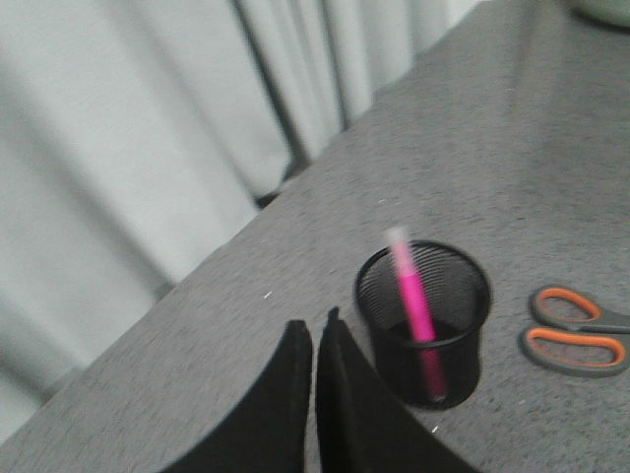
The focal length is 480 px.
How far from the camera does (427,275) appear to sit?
1.153 feet

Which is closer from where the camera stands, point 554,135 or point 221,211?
point 221,211

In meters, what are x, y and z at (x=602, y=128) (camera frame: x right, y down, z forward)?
(0.325, -0.100, 0.554)

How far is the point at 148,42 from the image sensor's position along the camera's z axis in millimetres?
389

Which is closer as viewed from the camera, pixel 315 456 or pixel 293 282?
pixel 315 456

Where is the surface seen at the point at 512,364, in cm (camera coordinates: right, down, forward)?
(15.0, 11.2, 37.3)

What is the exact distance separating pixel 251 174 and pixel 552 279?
1.117ft

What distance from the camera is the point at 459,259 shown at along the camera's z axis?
337mm

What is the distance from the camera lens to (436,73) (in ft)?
2.341

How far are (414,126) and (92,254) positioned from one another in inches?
16.12

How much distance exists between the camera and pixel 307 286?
1.531ft

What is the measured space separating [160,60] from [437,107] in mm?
378

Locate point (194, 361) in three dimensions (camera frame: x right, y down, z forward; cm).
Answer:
(-10.6, 12.6, 42.8)

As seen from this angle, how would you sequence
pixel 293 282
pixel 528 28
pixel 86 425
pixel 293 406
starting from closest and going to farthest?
1. pixel 293 406
2. pixel 86 425
3. pixel 293 282
4. pixel 528 28

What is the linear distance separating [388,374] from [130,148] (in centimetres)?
27.4

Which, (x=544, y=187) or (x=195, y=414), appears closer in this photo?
(x=195, y=414)

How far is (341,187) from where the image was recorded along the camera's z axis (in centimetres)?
56.6

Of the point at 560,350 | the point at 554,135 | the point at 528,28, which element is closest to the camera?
the point at 560,350

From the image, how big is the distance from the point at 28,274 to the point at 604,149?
56.4 centimetres

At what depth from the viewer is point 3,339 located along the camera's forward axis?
1.308ft

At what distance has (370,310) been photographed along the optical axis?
0.329 m

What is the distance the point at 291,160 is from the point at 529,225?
301 millimetres

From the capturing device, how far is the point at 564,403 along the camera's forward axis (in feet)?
1.133
